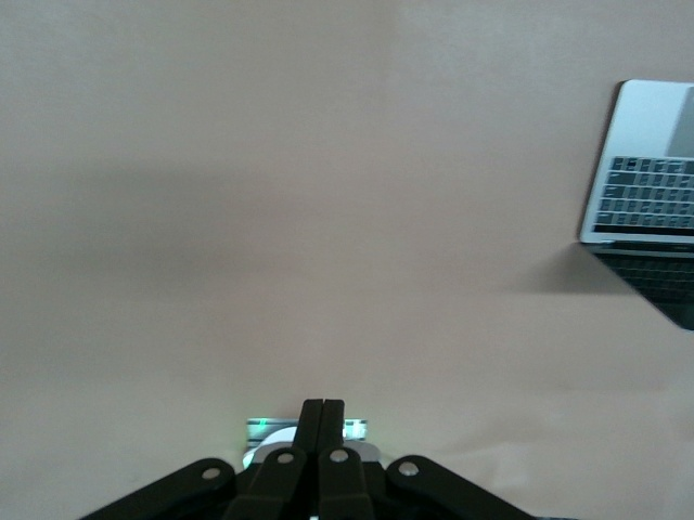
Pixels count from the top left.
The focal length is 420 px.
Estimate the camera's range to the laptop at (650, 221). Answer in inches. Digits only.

22.8

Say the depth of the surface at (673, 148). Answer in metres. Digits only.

0.541

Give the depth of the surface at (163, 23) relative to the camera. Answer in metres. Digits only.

0.467

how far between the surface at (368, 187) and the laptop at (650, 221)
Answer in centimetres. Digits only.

39.7

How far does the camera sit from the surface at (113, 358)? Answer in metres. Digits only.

0.632

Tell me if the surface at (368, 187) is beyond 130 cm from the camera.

no

